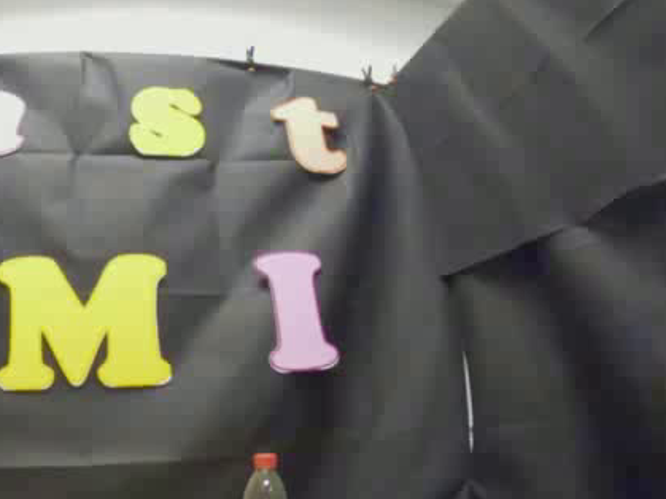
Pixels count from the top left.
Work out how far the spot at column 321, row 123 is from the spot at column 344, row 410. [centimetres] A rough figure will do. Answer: That's roughly 87 centimetres.
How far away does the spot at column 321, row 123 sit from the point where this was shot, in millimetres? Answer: Estimated at 1417 millimetres.
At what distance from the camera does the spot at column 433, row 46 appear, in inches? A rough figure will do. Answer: 57 inches from the camera.
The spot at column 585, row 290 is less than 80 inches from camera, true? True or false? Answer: True
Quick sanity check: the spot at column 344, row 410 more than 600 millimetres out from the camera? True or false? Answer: True
